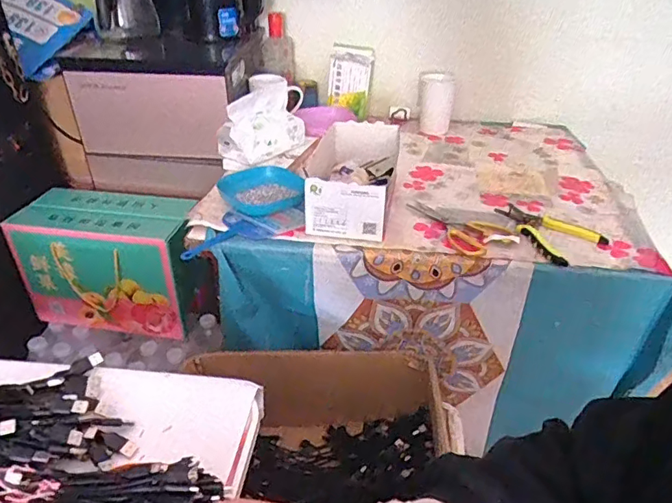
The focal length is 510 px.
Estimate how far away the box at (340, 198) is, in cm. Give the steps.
Opposite edges: (352, 122), (352, 240)
Real size ≈ 20.3 cm
Apparent size = 240 - 122 = 118 px
Depth = focal length * real size / apparent size = 510 * 20.3 / 118 = 87.7 cm
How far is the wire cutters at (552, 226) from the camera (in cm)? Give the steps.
Opposite edges: (494, 211), (607, 247)
Real size ≈ 18.8 cm
Apparent size = sqrt((607 - 494)^2 + (247 - 211)^2) = 119 px
Depth = focal length * real size / apparent size = 510 * 18.8 / 119 = 80.6 cm
